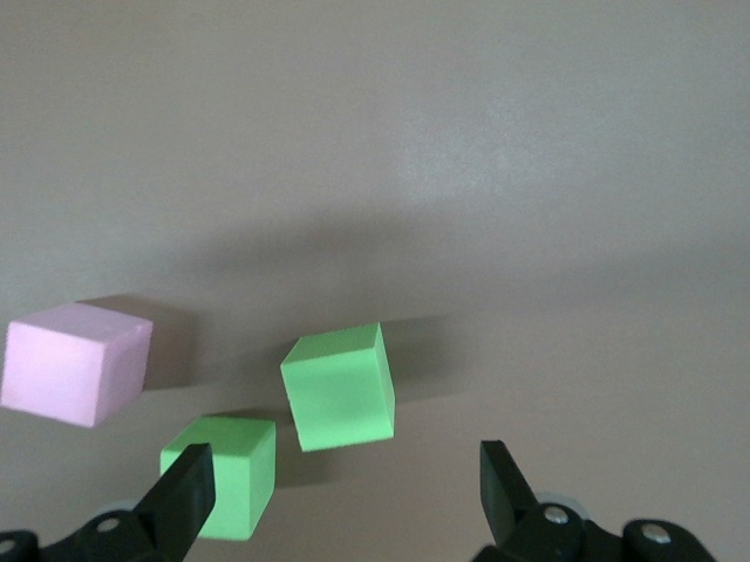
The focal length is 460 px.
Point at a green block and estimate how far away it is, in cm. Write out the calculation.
Location: (243, 444)
Endpoints: (216, 537), (219, 416)
Size in pixels = √((219 - 216)² + (537 - 416)²) = 121 px
Physical size ≈ 8.2 cm
Depth = focal length × physical size / size in pixels = 460 × 8.2 / 121 = 31.2 cm
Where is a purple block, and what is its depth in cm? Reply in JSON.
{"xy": [76, 356], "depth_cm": 28.3}
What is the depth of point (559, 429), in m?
0.339
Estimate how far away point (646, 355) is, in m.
0.327
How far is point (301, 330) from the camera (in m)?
0.338
